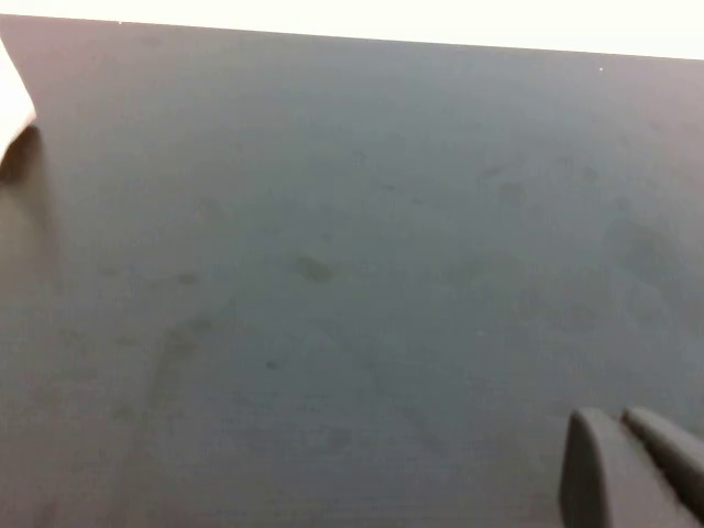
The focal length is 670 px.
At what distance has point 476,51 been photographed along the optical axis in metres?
0.551

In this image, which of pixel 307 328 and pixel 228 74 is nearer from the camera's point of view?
pixel 307 328

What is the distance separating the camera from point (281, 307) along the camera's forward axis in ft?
1.067

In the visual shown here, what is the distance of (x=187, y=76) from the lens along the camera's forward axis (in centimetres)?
47.7

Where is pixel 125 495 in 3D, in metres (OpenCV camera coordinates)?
(-0.083, 0.081, 0.250)

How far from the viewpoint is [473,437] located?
0.925ft

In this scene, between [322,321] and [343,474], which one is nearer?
[343,474]

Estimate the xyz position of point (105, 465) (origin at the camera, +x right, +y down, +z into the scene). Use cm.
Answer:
(-9.4, 7.2, 25.8)

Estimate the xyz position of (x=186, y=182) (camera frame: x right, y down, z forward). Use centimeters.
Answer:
(-9.5, -5.6, 39.0)

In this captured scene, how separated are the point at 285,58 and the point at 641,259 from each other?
0.969 feet

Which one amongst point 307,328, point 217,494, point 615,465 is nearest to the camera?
point 615,465

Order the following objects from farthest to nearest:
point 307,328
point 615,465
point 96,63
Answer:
point 96,63
point 307,328
point 615,465

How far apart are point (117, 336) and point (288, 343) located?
0.254ft

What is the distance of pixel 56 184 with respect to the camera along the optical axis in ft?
1.237

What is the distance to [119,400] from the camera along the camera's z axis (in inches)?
10.98

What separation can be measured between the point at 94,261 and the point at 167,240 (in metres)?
0.038

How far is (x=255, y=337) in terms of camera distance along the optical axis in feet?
1.018

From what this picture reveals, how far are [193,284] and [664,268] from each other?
25.6 centimetres

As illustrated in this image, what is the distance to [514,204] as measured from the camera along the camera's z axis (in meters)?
0.404

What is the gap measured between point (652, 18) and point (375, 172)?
12.68 inches

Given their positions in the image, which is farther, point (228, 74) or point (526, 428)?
point (228, 74)

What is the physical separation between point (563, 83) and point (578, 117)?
0.051 metres

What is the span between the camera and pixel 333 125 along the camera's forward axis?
448 millimetres
